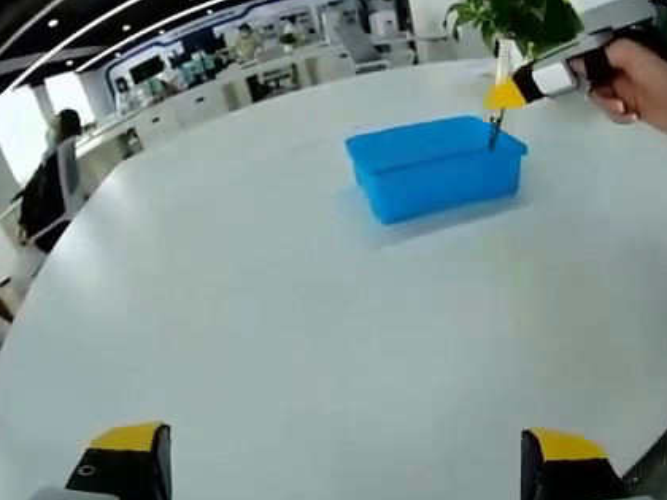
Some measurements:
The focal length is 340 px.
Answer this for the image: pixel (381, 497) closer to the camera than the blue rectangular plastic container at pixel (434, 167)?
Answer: yes
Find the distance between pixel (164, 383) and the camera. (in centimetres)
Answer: 22 cm
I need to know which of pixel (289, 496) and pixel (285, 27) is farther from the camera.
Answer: pixel (285, 27)
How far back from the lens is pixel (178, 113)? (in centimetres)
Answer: 218 cm
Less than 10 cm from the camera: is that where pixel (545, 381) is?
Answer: no
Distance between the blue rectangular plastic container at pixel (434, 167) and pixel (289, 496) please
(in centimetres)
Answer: 27 cm
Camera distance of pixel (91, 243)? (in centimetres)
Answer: 48 cm
